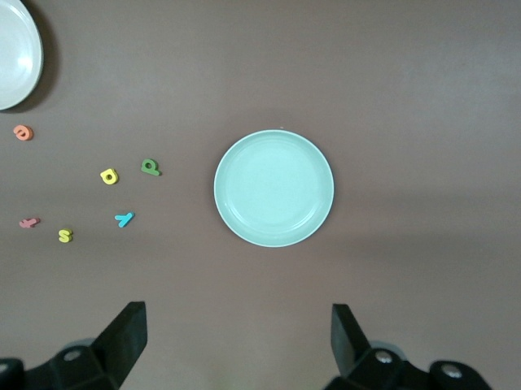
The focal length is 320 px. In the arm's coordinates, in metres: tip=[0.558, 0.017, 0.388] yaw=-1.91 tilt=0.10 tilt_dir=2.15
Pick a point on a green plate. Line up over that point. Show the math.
Green plate: at (273, 187)
Going straight down, the gripper lands at: (267, 188)
Gap right in the image ≈ 0.012 m
Gap up in the image ≈ 0.002 m
Image right, in the arm's axes = (cos(yaw), sin(yaw)) = (cos(-1.91), sin(-1.91)) = (-0.333, -0.943)
Image up, in the arm's axes = (-sin(yaw), cos(yaw)) = (0.943, -0.333)
Move = gap right × image right + gap up × image up = 0.012 × (-0.333, -0.943) + 0.002 × (0.943, -0.333) = (-0.002, -0.012) m
Target = tip + move = (0.558, 0.017) + (-0.002, -0.012) = (0.556, 0.005) m
Distance to move = √((-0.002)² + (-0.012)²) = 0.012 m
Lined up to begin with (within 0.02 m)? 0.012 < 0.02, so yes
